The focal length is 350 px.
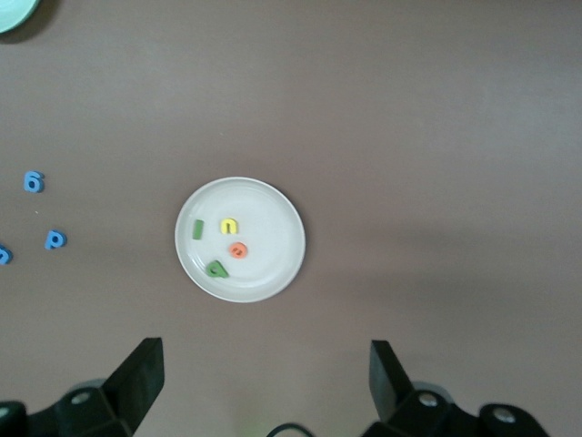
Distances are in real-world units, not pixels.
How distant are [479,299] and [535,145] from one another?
10.05 inches

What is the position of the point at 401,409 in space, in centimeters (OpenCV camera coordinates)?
(3.2, 5.5, 10.2)

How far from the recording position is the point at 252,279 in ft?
1.887

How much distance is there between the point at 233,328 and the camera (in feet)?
1.967

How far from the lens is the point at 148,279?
58.4cm

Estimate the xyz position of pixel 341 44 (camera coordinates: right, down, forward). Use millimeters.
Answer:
(68, -249, 497)

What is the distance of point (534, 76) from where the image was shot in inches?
19.66

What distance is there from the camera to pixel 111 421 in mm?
95

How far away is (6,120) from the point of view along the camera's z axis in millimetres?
531

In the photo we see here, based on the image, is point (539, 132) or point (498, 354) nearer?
point (539, 132)

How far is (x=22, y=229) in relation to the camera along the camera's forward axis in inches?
22.39

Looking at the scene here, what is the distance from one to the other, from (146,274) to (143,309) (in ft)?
0.216

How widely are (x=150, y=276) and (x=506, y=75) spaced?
0.626 meters

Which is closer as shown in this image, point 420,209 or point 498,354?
point 420,209

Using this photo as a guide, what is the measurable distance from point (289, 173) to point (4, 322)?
1.841 ft

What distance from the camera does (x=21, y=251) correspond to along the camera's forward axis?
57.7 cm

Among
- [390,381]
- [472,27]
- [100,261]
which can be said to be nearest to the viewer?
[390,381]

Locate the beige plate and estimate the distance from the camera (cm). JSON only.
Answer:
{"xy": [273, 228], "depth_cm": 55.5}
